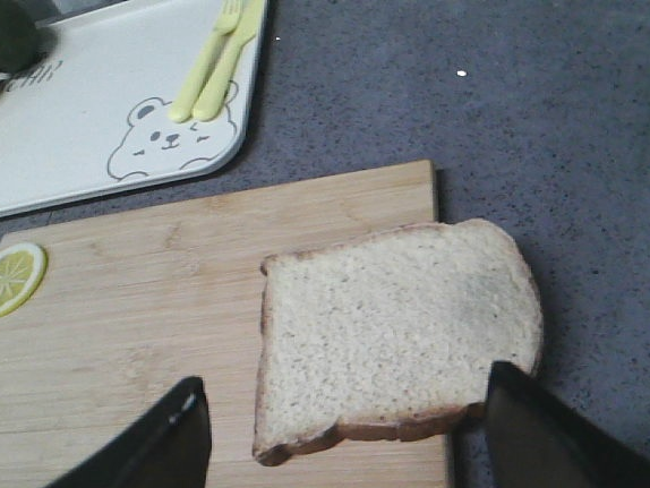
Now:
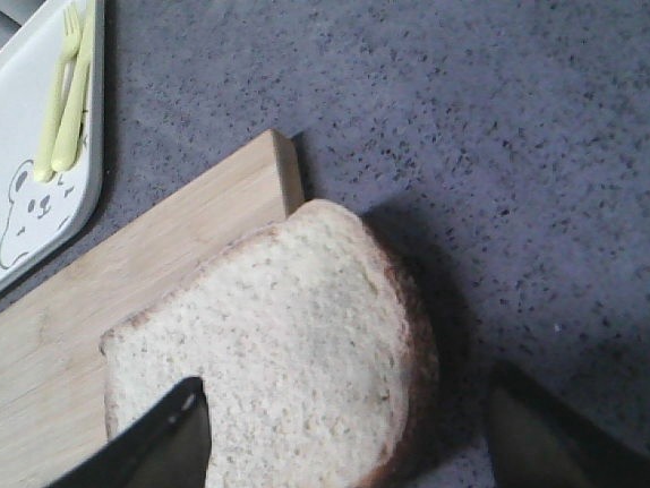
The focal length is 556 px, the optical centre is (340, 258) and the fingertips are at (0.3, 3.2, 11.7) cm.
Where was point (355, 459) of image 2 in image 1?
[485, 385]
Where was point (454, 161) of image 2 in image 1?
[564, 229]
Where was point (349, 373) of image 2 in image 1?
[490, 334]
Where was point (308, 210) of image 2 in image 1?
[474, 223]
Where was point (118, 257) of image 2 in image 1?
[265, 206]
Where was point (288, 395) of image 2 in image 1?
[437, 336]
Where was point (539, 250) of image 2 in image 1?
[615, 302]
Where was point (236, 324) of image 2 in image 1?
[398, 280]
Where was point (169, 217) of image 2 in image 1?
[322, 192]
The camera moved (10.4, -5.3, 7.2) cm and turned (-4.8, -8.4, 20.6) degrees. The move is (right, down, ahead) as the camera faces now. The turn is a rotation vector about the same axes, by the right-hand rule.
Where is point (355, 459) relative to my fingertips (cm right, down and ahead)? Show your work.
In image 1: (485, 385)
Lens distortion: small
With the camera's turn undone = (485, 385) rotated by (4.8, 8.4, -20.6) degrees = (602, 267)
Disparity in x = 602 - 355 = 247 px
Pixels from centre = 602 - 340 = 262 px
Depth = (focal length * move right - pixels from centre * move ahead) / disparity = (556 * 10.4 - 262 * 7.2) / 247 = (5782.4 - 1886.4) / 247 = 3896 / 247 = 15.8 cm
Right of the camera = (x - centre x) * depth / focal length = (355 - 340) * 15.8 / 556 = 0.4 cm
Down from the camera = (y - centre y) * depth / focal length = (459 - 258) * 15.8 / 556 = 5.7 cm
Offset = (right, down, depth) - fingertips = (0.4, 5.7, 15.8) - (0.3, 3.2, 11.7) = (0.1, 2.5, 4.1) cm
Is that point where the fingertips would close? no
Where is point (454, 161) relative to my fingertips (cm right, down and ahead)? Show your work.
In image 1: (564, 229)
Lens distortion: small
With the camera's turn undone = (564, 229) rotated by (4.8, 8.4, -20.6) degrees = (632, 80)
Disparity in x = 632 - 454 = 178 px
Pixels from centre = 632 - 340 = 292 px
Depth = (focal length * move right - pixels from centre * move ahead) / disparity = (556 * 10.4 - 292 * 7.2) / 178 = (5782.4 - 2102.4) / 178 = 3680 / 178 = 20.7 cm
Right of the camera = (x - centre x) * depth / focal length = (454 - 340) * 20.7 / 556 = 4.2 cm
Down from the camera = (y - centre y) * depth / focal length = (161 - 258) * 20.7 / 556 = -3.6 cm
Offset = (right, down, depth) - fingertips = (4.2, -3.6, 20.7) - (0.3, 3.2, 11.7) = (3.9, -6.8, 9.0) cm
Is that point where the fingertips would close? no
